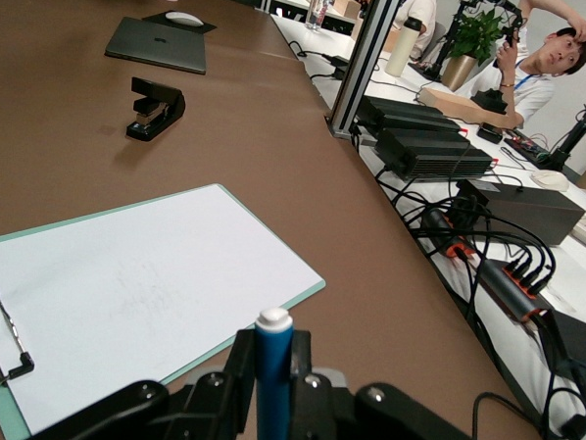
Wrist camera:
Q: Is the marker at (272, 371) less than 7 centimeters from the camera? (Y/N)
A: N
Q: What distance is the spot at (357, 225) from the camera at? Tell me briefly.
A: 56.7 centimeters from the camera.
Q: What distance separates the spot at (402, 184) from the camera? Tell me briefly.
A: Estimated at 73.5 centimeters.
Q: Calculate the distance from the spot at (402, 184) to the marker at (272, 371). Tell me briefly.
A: Somewhere around 63.9 centimeters.
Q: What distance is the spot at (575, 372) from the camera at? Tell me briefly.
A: 43.7 centimeters.
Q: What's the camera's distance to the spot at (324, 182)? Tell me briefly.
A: The spot at (324, 182) sits about 64.2 centimeters away.
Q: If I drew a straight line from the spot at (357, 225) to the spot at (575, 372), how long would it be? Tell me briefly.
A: I'd say 32.0 centimeters.
